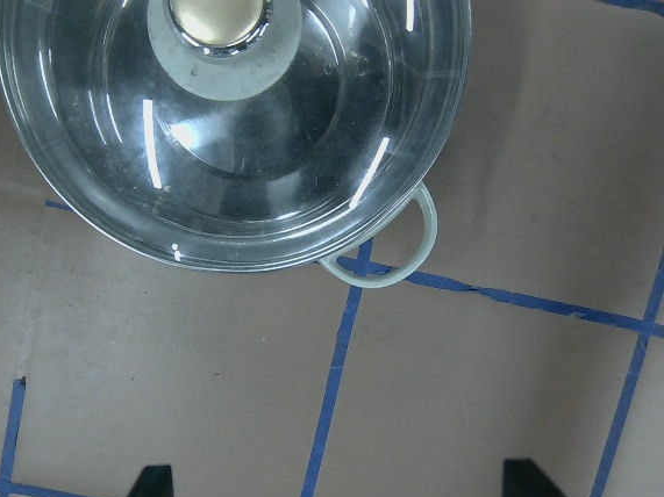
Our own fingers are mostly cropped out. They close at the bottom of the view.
**if the hand moves 20 inches straight ahead, does it still fall short of the lid at (226, 134)**
No.

**Which horizontal and vertical shift centers the end effector on the lid at (226, 134)? (Unit: inches) Roughly is fine.**
Approximately 2 inches to the left and 5 inches up.

